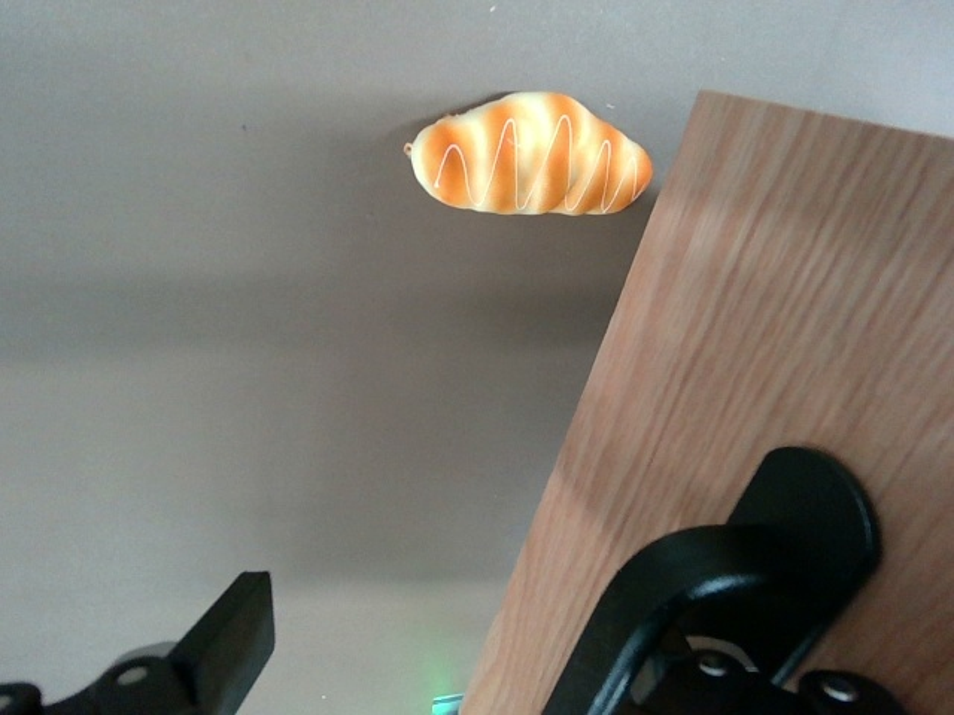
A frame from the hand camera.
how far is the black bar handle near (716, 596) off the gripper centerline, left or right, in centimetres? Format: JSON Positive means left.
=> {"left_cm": -5.8}
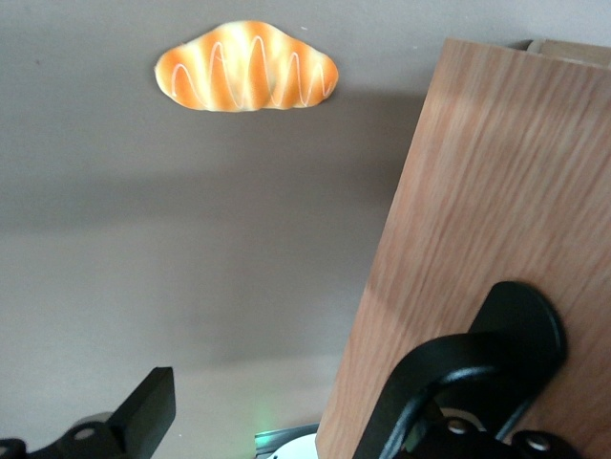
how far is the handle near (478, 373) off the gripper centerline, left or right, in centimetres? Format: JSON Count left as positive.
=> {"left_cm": -6.4}
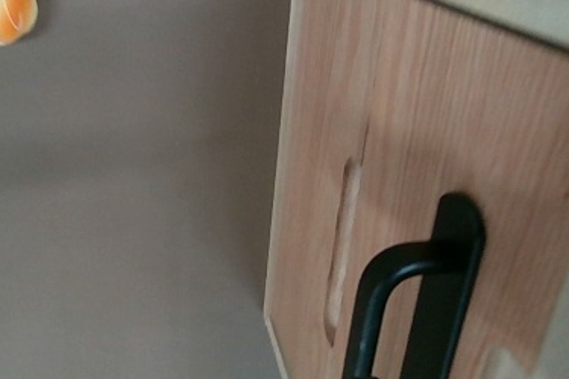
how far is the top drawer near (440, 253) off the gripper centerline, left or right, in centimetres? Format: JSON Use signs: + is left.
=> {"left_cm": -9.3}
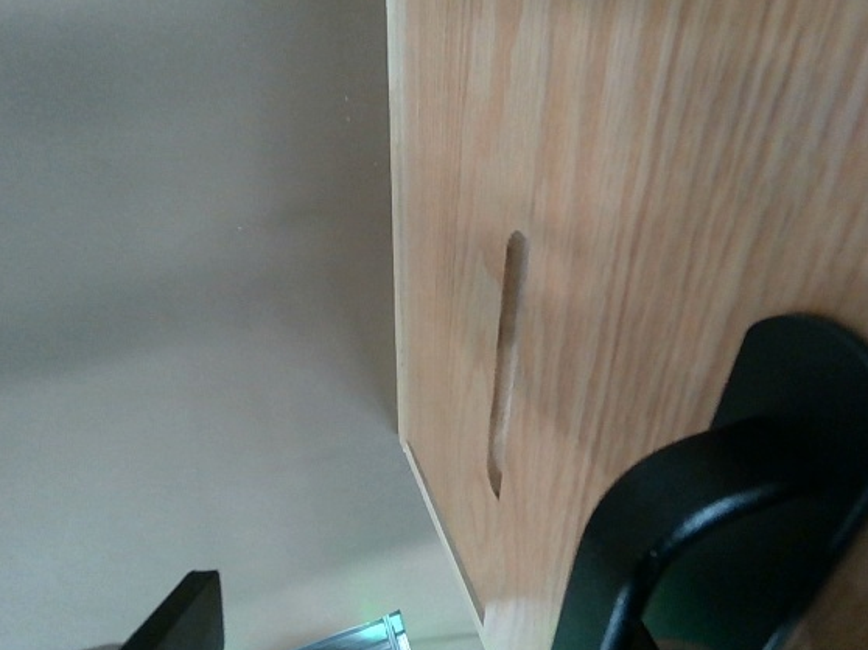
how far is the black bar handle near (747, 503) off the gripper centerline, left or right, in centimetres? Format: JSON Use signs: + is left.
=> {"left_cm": -6.0}
